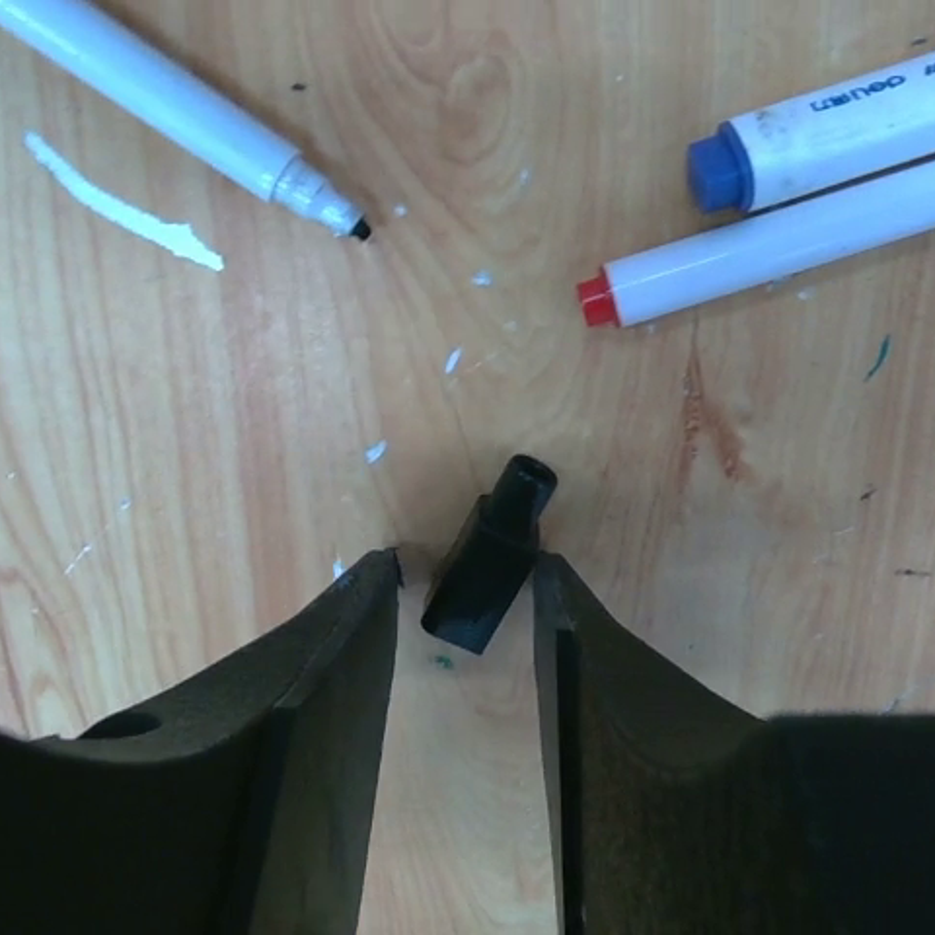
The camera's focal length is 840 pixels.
If the blue-purple cap @ (719,164) were dragged vertically to the bottom of the photo, would the bottom-left quarter contain it?
=> no
Want the blue-purple cap @ (719,164) closer to the image centre? Push it from which side, left or right?
=> right
